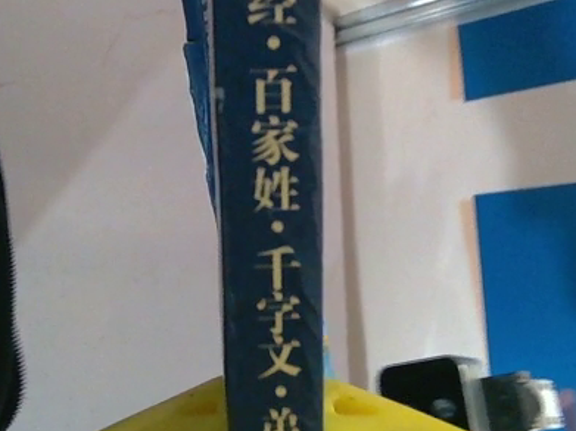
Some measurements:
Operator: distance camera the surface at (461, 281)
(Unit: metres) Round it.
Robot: I'd say 0.65m.
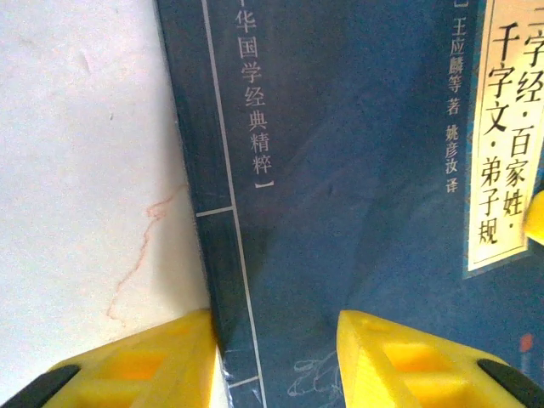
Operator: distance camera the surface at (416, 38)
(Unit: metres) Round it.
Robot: I'd say 0.08m.
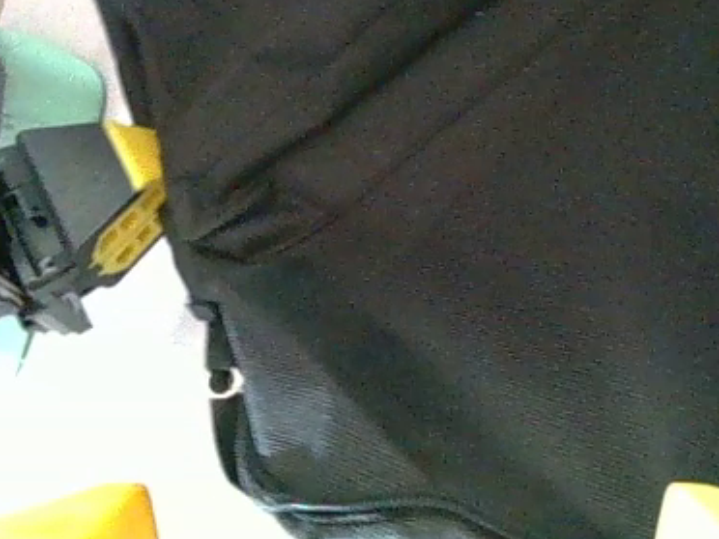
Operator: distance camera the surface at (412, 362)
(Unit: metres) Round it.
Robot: I'd say 0.22m.
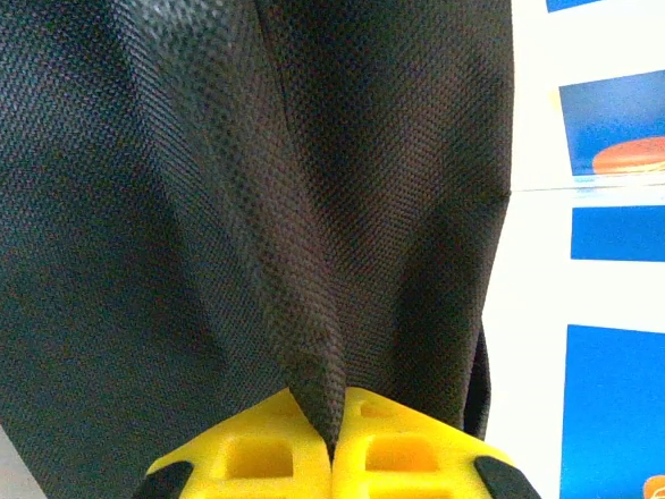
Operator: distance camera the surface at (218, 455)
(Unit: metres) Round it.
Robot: I'd say 0.07m.
